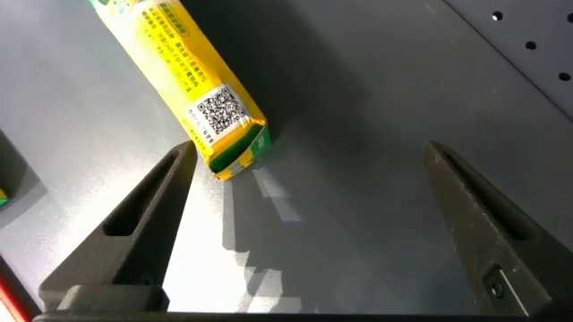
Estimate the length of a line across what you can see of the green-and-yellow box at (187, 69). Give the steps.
Physical size ≈ 3.2 cm
Opposite edges: (157, 92), (215, 50)
Apparent size = √((215 - 157)² + (92 - 50)²) = 72 px
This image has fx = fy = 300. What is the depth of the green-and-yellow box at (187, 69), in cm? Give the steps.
Distance from the camera = focal length × physical size / apparent size = 300 × 3.2 / 72 = 13.3 cm
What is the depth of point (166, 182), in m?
0.096
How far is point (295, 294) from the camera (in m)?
0.151
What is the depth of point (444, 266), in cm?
16.0
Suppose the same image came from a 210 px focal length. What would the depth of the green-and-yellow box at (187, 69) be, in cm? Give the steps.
Distance from the camera = focal length × physical size / apparent size = 210 × 3.2 / 72 = 9.3 cm
